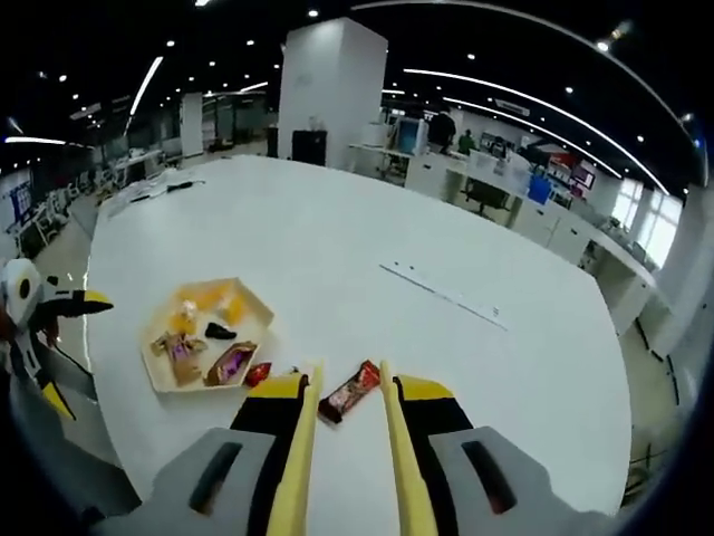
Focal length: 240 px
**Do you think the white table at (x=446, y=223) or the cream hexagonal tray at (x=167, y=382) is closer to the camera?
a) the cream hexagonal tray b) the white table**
a)

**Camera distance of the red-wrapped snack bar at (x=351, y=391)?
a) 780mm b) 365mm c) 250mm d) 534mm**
c)

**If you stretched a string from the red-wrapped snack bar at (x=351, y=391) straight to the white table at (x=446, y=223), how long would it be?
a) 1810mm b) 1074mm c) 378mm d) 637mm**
d)

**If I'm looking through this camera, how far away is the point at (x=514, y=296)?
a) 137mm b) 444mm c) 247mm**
b)

